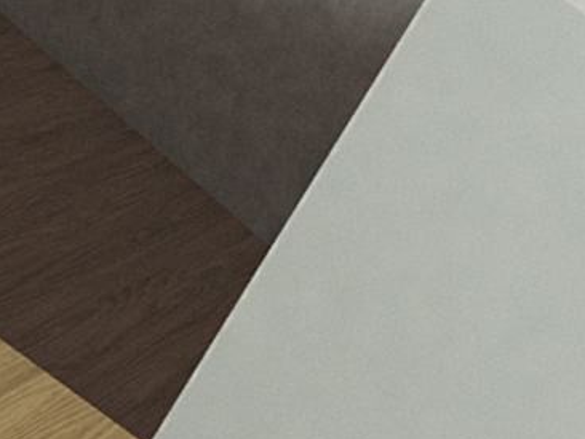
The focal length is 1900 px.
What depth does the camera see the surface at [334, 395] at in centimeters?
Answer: 92.5 cm
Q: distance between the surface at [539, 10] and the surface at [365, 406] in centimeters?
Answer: 20.7 cm
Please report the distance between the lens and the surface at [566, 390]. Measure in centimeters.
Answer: 86.8 cm
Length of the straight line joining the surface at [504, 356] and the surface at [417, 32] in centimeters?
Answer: 15.7 cm
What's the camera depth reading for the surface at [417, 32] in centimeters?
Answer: 89.5 cm
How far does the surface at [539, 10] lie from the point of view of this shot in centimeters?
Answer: 86.6 cm
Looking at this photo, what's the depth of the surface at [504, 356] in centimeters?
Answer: 88.2 cm
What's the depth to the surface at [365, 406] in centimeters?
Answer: 91.7 cm
